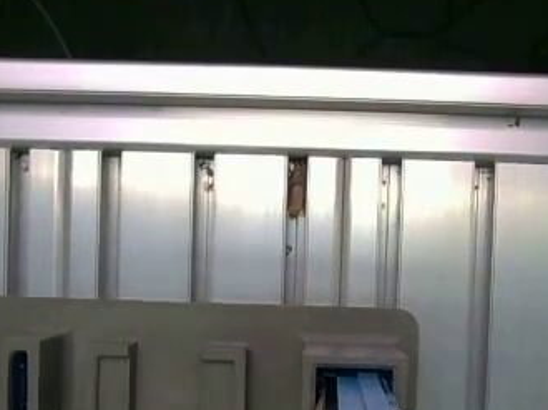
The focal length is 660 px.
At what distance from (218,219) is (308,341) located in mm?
65

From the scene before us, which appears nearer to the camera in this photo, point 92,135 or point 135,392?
point 135,392

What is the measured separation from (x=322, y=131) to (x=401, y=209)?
0.047 metres

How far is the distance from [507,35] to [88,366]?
1.022 metres

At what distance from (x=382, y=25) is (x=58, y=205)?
3.047 ft

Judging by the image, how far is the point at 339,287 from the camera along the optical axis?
28.0 cm

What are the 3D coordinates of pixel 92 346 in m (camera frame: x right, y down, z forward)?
(-0.074, 0.058, 0.271)

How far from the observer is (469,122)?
0.924ft

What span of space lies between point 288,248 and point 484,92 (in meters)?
0.107

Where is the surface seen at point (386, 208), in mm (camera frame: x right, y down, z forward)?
(48, 2, 283)

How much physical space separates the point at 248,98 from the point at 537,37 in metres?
0.962

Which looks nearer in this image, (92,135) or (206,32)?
(92,135)

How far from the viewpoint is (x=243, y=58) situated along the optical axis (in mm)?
1148

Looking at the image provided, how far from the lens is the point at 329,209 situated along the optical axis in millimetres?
283

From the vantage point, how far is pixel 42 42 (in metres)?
1.180

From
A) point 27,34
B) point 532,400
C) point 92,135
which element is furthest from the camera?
point 27,34

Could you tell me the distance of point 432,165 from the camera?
28.1 cm

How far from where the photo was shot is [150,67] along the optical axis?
11.56 inches

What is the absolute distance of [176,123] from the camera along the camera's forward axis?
0.957 ft

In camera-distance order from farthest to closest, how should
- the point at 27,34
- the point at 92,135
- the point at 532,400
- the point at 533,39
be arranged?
1. the point at 27,34
2. the point at 533,39
3. the point at 92,135
4. the point at 532,400

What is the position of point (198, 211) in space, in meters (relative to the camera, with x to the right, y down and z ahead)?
(-0.032, 0.003, 0.290)

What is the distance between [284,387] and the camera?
0.267 m

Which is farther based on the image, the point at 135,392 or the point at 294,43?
the point at 294,43
